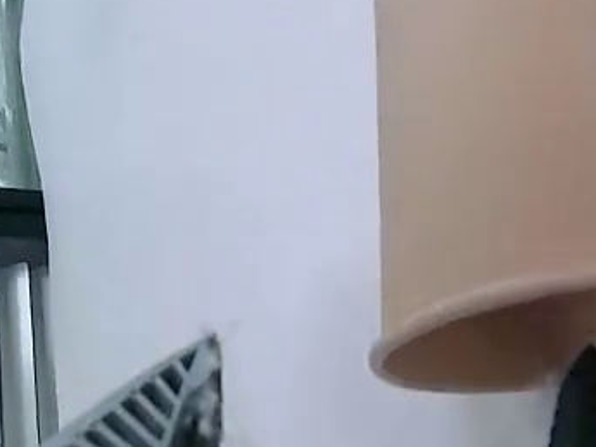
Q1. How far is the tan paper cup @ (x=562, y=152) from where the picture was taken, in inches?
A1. Depth: 4.6 in.

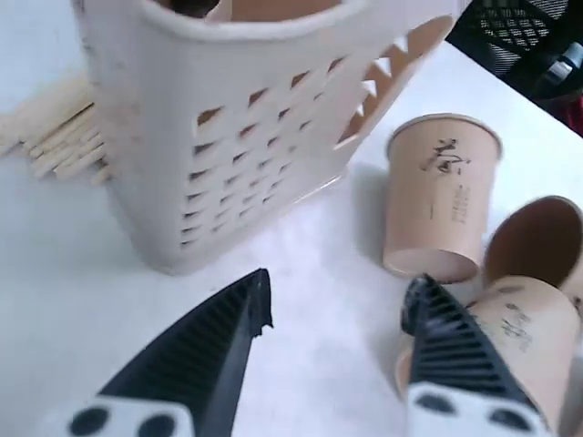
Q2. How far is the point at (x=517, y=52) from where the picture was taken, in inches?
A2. Depth: 25.0 in.

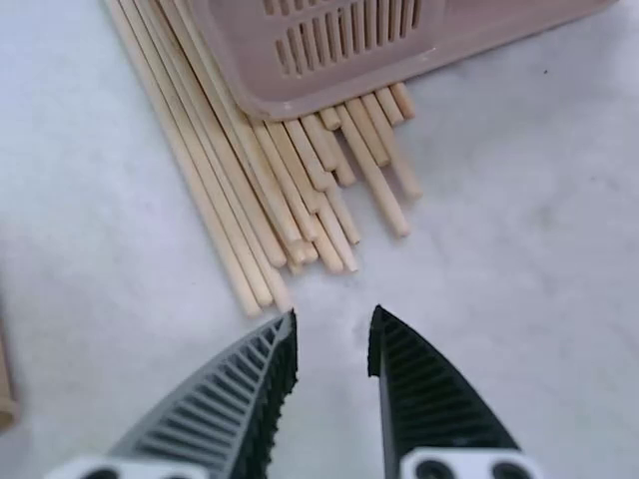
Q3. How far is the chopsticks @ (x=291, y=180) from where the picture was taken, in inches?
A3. Depth: 6.2 in.

